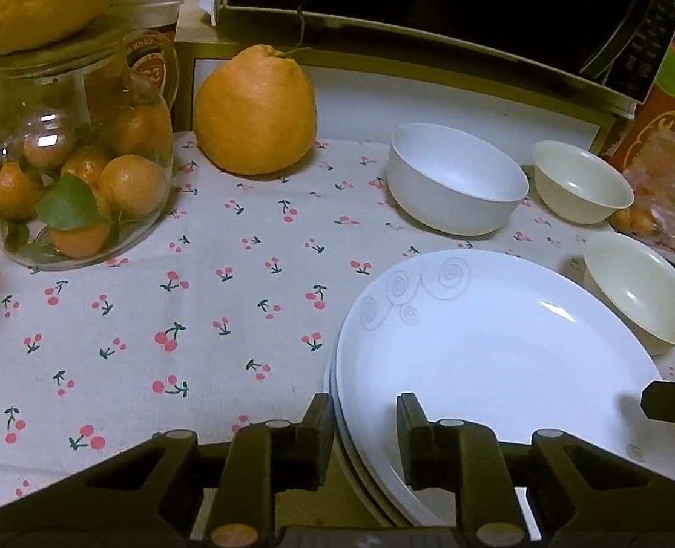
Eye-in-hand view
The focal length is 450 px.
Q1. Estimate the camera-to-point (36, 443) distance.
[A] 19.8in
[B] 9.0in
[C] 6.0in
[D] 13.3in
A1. C

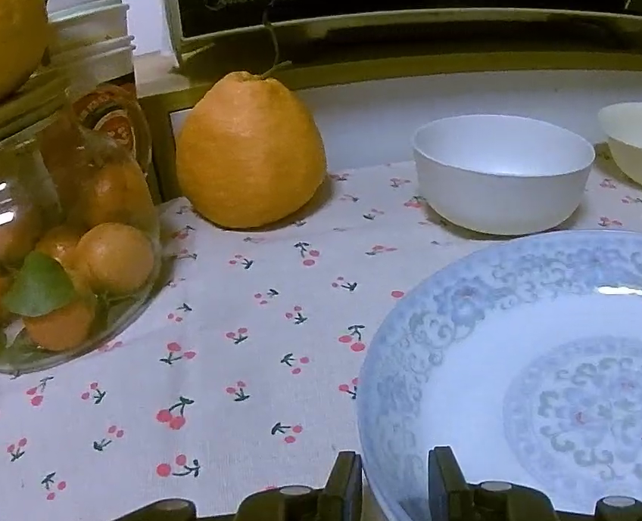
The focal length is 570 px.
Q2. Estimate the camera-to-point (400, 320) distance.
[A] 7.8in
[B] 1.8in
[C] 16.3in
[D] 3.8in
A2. A

